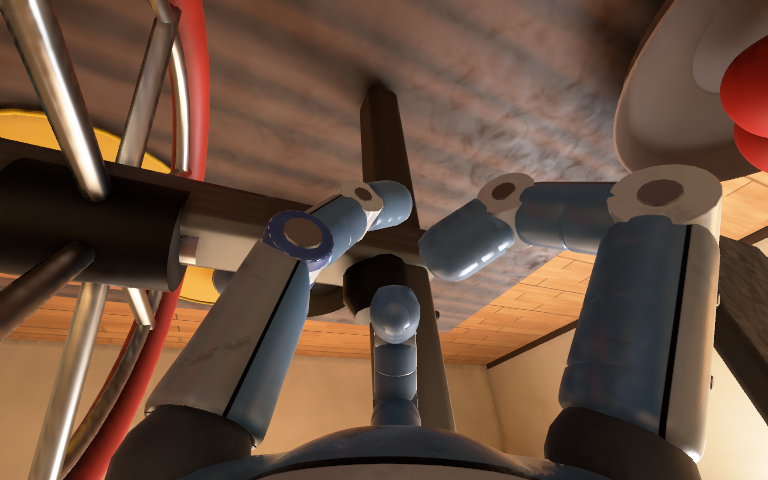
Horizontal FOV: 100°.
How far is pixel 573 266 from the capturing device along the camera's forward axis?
7.239ft

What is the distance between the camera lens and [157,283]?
168 millimetres

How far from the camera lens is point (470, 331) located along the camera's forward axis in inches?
120.22

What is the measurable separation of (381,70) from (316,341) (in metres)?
2.925

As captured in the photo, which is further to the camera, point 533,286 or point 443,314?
point 533,286

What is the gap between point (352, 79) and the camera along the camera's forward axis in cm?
35.0

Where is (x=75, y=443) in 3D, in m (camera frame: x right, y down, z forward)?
(-0.173, 0.114, 0.182)

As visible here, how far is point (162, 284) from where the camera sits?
0.169 m

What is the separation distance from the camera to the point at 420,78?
35.5cm

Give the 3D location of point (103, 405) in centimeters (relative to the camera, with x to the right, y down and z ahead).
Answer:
(-18.1, 10.7, 21.0)

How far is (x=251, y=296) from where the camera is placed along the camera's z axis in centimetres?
6.5

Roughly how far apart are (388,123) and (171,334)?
9.905ft

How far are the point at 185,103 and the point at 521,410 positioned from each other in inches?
157.52

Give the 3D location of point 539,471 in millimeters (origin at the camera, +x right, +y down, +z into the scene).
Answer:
(18, 27, 38)

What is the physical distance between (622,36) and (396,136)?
0.857 ft

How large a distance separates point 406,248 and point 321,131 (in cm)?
24.5

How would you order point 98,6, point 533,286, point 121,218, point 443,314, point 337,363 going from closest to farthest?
point 121,218
point 98,6
point 443,314
point 533,286
point 337,363

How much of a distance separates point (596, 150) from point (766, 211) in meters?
2.355

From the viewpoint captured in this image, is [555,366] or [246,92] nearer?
[246,92]

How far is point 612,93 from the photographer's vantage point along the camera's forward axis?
1.264 feet

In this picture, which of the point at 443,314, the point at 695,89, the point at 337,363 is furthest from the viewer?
the point at 337,363

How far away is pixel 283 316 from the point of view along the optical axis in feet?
0.216

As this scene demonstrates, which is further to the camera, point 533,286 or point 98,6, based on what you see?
point 533,286
